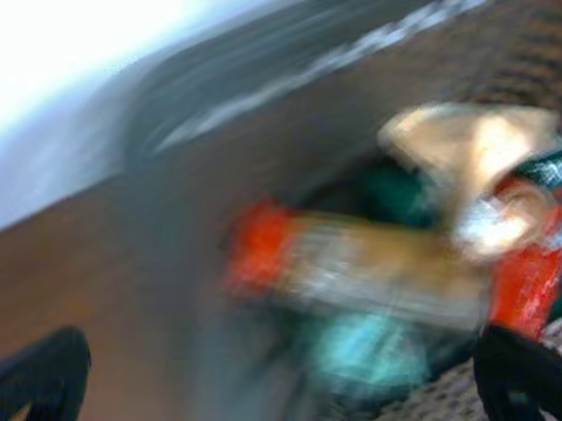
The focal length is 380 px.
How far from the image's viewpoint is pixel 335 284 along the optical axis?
0.35 metres

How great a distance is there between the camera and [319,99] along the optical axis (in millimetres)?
276

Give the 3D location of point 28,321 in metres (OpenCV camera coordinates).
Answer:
(-0.293, 0.129, 0.447)

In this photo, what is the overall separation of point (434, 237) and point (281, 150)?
0.17 m

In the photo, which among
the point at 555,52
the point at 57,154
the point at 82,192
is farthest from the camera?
the point at 82,192

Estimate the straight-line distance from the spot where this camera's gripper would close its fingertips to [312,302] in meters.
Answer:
0.30

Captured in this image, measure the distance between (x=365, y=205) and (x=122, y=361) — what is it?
0.32 metres

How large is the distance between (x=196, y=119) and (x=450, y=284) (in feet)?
0.85

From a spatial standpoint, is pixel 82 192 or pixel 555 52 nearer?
pixel 555 52

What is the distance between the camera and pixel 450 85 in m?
0.37

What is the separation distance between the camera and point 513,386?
0.258ft

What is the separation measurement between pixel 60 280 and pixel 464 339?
45.8 cm

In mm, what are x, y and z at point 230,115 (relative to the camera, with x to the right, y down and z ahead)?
(-33, -61, 246)

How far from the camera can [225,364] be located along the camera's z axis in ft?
1.38

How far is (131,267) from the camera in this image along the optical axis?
0.46 meters

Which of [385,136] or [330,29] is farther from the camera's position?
[385,136]

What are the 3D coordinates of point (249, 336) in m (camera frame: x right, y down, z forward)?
(-0.035, 0.141, 0.428)

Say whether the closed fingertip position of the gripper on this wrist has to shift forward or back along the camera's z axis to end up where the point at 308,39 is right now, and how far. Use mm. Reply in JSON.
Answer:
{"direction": "forward", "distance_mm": 126}

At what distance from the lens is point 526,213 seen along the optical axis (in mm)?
340

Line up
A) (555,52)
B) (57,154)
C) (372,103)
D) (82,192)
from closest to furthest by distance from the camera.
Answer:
(372,103) → (555,52) → (57,154) → (82,192)

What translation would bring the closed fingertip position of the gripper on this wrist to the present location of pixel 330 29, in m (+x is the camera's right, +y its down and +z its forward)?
(0.028, -0.142, 0.129)

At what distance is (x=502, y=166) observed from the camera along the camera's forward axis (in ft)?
1.15

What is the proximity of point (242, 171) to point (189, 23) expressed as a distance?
15.4 centimetres

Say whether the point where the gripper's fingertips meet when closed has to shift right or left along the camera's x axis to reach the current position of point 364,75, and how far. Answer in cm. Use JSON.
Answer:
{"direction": "right", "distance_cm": 6.0}

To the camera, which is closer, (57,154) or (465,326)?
(465,326)

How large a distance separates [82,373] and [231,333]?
35.2 centimetres

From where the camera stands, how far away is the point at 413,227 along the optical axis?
37.5 cm
